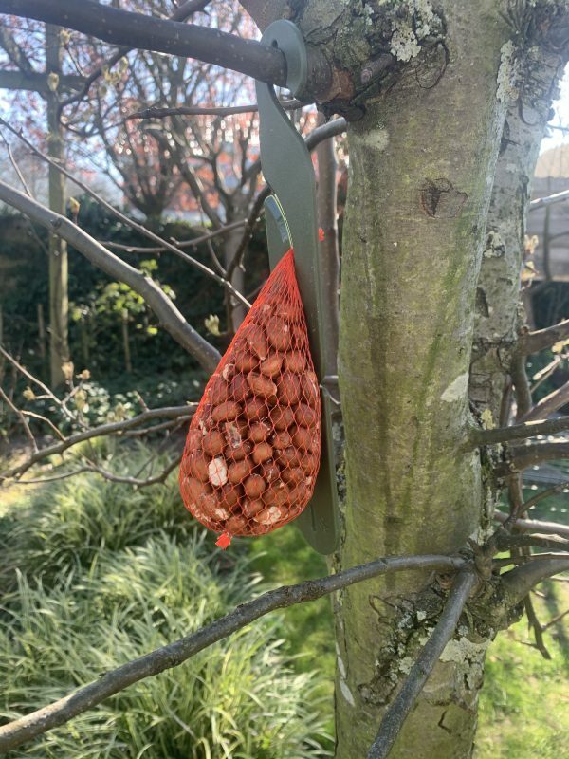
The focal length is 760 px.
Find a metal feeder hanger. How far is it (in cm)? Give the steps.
Location: (304, 244)
Edges: (274, 24), (331, 551)
Span in the image = √((331 - 274)² + (551 - 24)²) = 530 px
True span ≈ 30.6 cm
Depth = focal length · true span / span in the image = 760 · 30.6 / 530 = 43.9 cm
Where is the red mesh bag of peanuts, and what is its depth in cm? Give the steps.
Location: (257, 422)
Edges: (226, 547), (291, 249)
Span in the image = √((291 - 226)² + (547 - 249)²) = 305 px
True span ≈ 18.4 cm
Depth = focal length · true span / span in the image = 760 · 18.4 / 305 = 45.8 cm
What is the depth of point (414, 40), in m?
0.398
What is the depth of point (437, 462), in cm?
47.8
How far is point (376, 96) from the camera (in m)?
0.412
